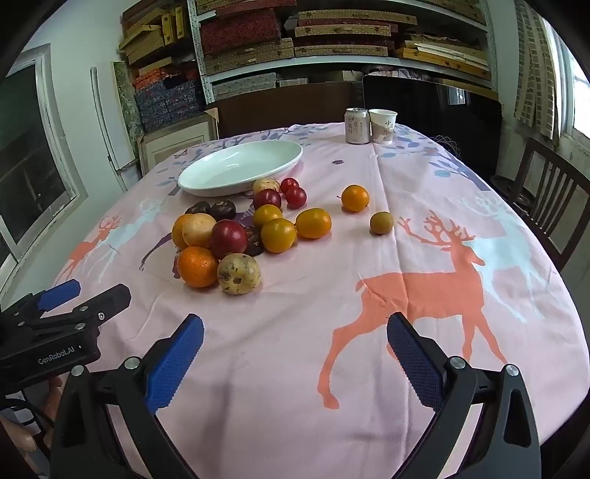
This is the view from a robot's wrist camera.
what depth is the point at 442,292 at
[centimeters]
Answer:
roughly 18.0 cm
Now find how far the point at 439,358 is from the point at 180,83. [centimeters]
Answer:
roughly 179.7 cm
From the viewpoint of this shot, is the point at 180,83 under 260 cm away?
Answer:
yes
